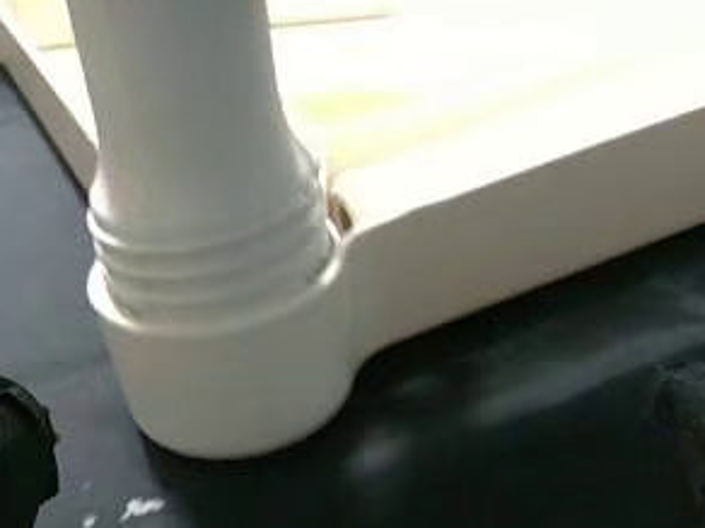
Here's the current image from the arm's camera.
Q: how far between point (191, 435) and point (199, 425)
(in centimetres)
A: 0.3cm.
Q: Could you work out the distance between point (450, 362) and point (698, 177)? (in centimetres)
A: 7.3cm.
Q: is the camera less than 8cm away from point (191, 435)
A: No.
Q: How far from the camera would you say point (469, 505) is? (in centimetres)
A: 19.5cm.
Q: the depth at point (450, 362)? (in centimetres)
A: 22.3cm.
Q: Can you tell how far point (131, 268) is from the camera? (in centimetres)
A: 18.2cm.
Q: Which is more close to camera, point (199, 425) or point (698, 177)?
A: Point (199, 425).
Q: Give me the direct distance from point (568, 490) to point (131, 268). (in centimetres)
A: 9.7cm.
